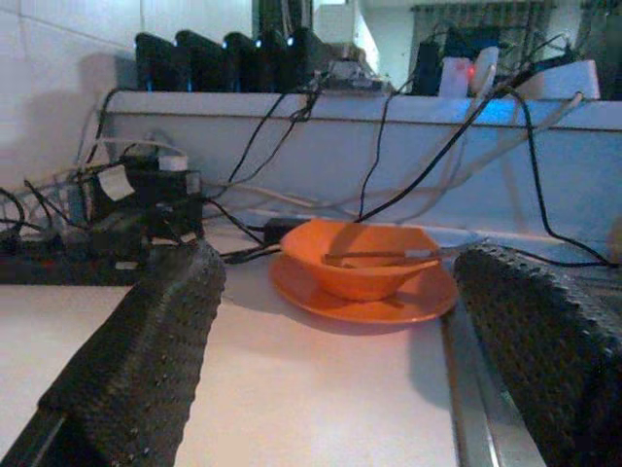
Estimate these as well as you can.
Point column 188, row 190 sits 66.3 centimeters from the camera.
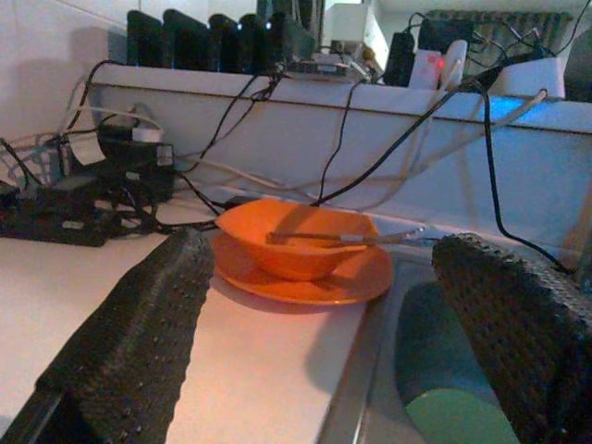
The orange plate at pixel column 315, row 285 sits 42.4 centimeters from the camera.
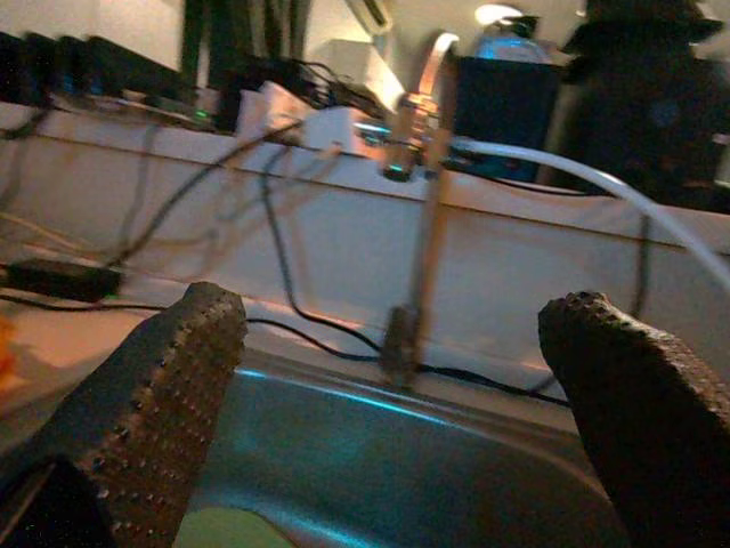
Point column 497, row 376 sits 51.8 centimeters from the camera.
